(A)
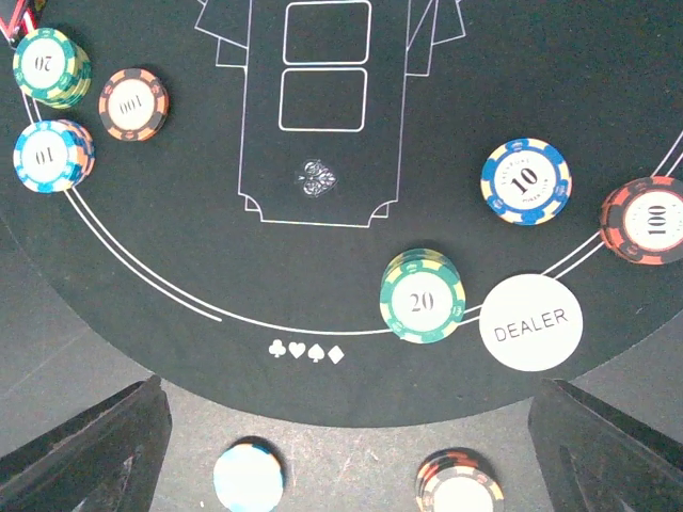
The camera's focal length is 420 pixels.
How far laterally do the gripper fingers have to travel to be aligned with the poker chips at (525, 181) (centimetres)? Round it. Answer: It's 8 cm to the right.
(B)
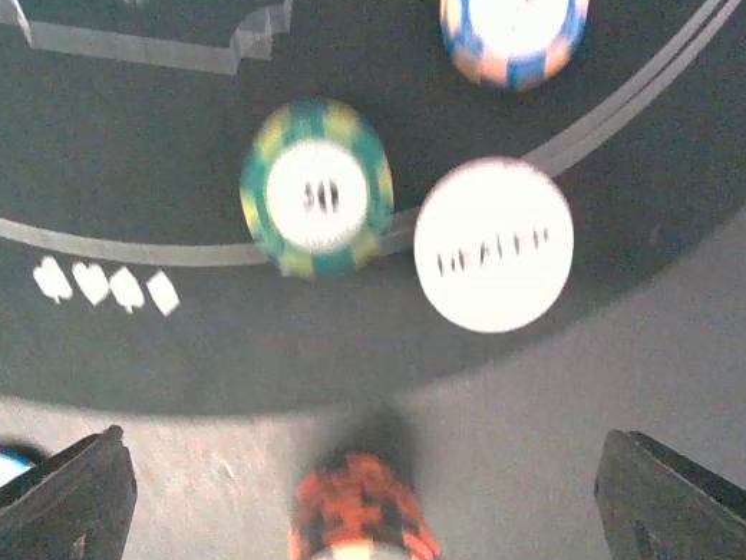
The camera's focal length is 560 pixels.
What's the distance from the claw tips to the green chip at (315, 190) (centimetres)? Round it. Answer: Approximately 7 cm.
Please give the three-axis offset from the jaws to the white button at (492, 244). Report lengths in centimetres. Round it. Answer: Should be 4 cm to the right, 1 cm up and 8 cm forward.
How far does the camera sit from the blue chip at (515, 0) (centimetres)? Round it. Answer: 15 cm from the camera.
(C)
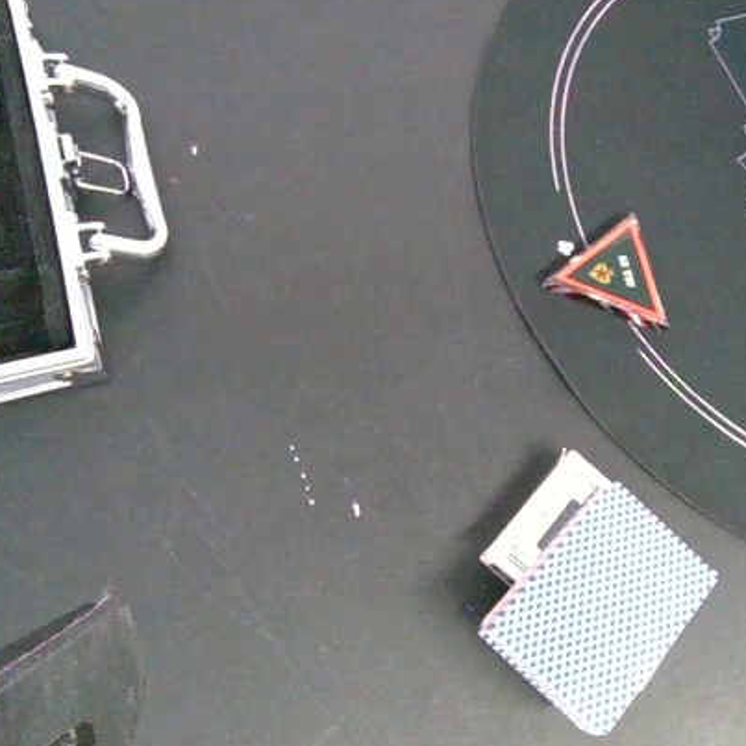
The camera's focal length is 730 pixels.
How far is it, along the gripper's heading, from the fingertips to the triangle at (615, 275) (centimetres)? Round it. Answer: Around 30 cm to go.
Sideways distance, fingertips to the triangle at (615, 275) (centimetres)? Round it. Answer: About 7 cm to the right.
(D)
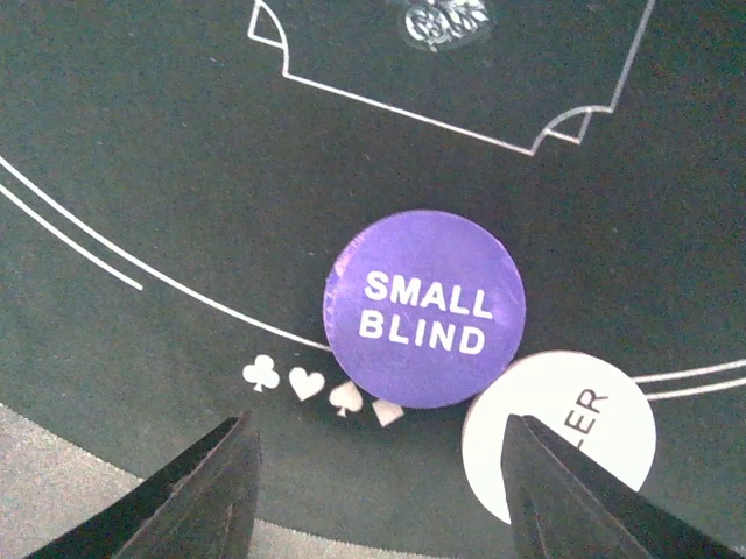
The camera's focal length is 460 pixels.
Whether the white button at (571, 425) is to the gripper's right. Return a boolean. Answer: True
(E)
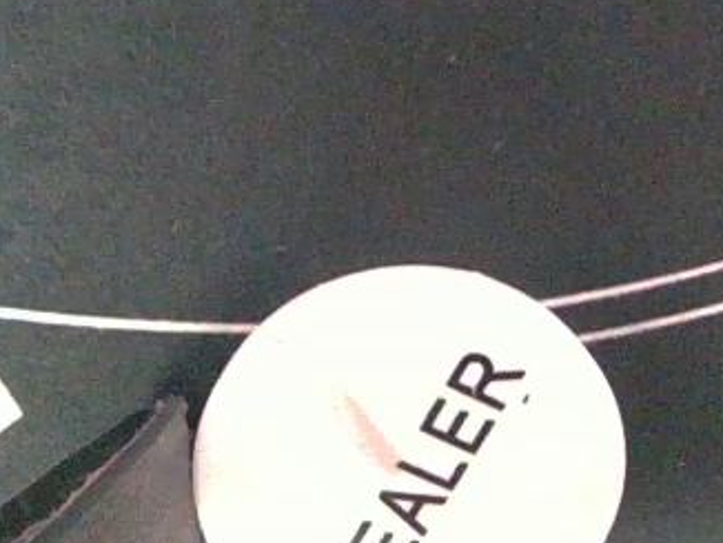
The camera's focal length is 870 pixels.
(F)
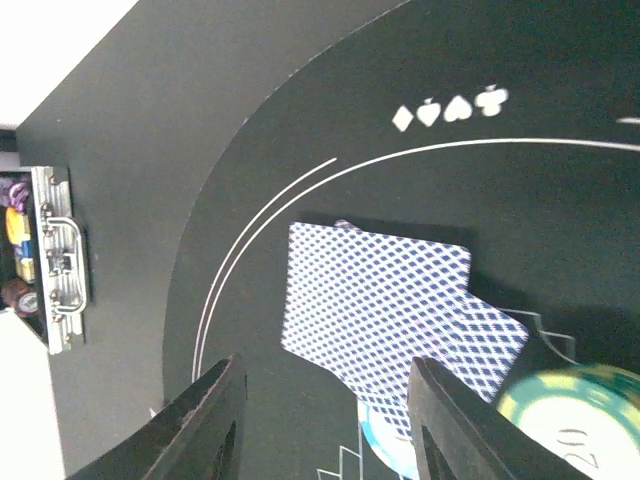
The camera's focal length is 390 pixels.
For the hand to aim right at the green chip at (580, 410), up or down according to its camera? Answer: Down.
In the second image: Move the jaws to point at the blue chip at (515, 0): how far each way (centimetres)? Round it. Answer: 4 cm to the right and 7 cm up in the gripper frame.
